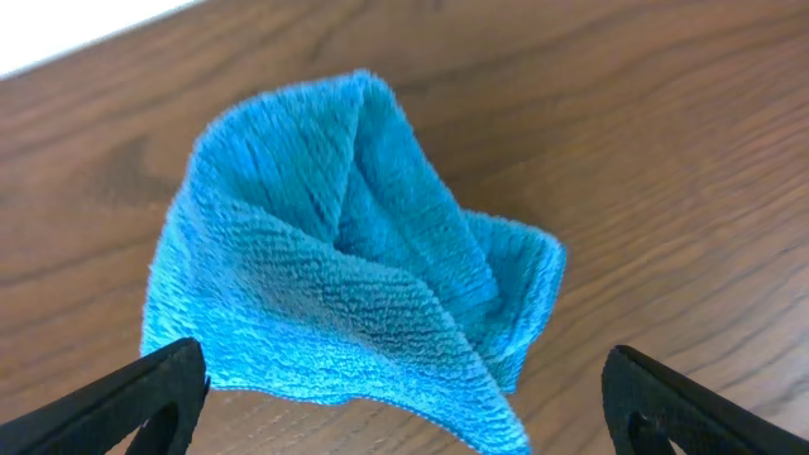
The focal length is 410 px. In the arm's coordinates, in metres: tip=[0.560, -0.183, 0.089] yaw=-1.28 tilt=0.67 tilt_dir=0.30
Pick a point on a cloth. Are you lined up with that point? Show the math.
Cloth: pixel (352, 291)
Spot straight below the gripper: (401, 362)
Offset right in the picture ~ -0.015 m
Offset up in the picture ~ 0.022 m
Picture right, in the arm's axes = (cos(yaw), sin(yaw)) = (cos(-1.28), sin(-1.28)) = (0.287, -0.958)
Picture up, in the arm's axes = (-sin(yaw), cos(yaw)) = (0.958, 0.287)
Move = offset right * picture right + offset up * picture up = -0.015 * (0.287, -0.958) + 0.022 * (0.958, 0.287) = (0.017, 0.021) m
Goal = tip + move = (0.560, -0.183) + (0.017, 0.021) = (0.577, -0.162) m
Distance to move = sqrt(0.017**2 + 0.021**2) = 0.027 m
Lined up (within 0.02 m)? 0.027 >= 0.02, so no
